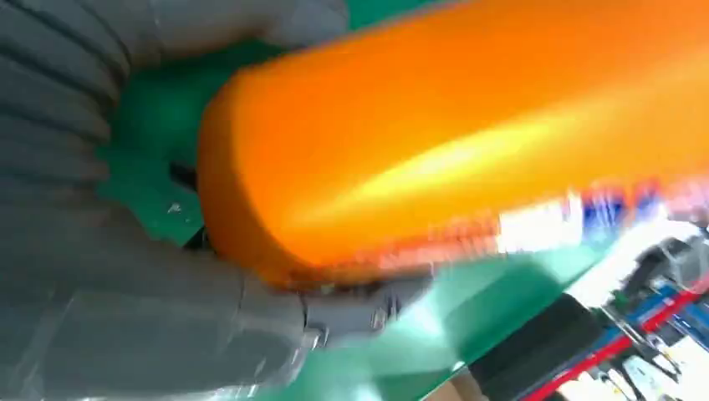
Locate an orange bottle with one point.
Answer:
(452, 150)

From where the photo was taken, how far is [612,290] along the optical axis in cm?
100.1

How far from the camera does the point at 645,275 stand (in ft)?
2.979
